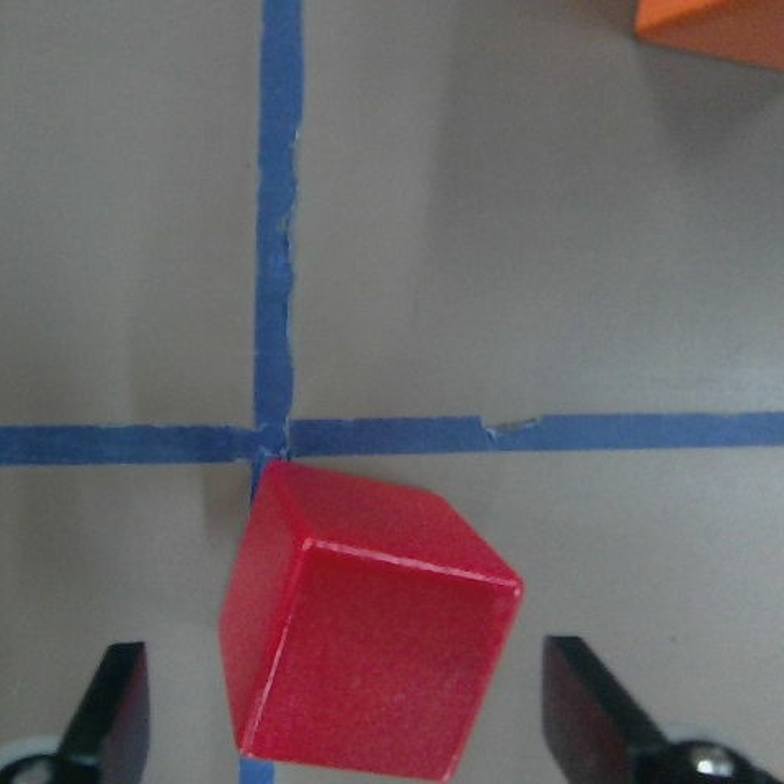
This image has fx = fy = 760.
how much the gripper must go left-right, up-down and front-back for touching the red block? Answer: 5 millimeters right, then 17 millimeters up, then 11 millimeters back
